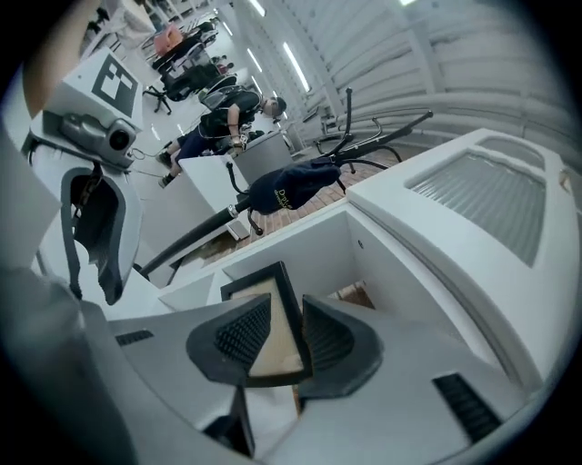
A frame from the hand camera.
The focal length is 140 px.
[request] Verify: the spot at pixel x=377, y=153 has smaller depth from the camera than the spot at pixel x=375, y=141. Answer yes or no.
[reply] no
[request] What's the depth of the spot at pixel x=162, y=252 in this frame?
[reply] I'd say 504 millimetres.
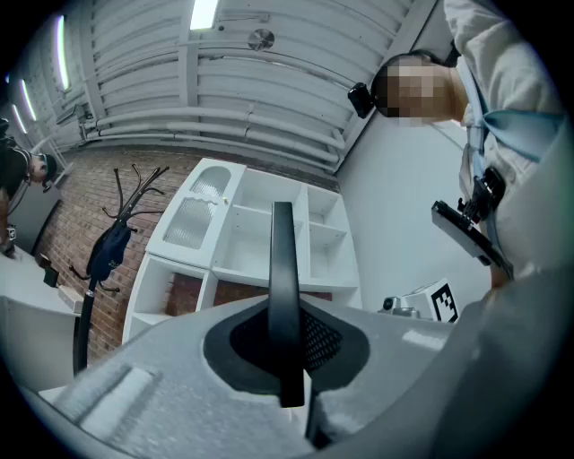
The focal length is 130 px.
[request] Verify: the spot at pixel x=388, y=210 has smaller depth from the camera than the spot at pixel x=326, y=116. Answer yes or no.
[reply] yes
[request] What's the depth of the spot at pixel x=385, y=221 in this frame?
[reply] I'd say 833 millimetres.
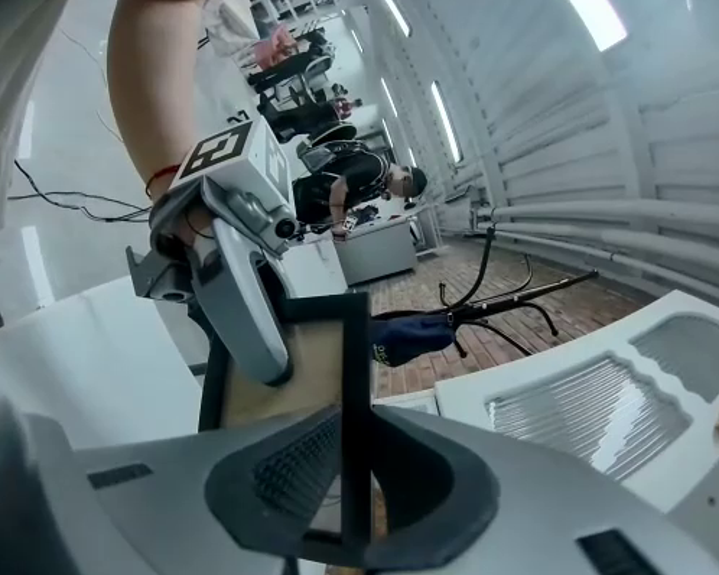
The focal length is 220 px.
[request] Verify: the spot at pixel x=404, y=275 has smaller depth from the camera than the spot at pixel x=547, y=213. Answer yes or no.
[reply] no
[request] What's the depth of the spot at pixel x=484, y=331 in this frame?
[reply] I'd say 927 millimetres.
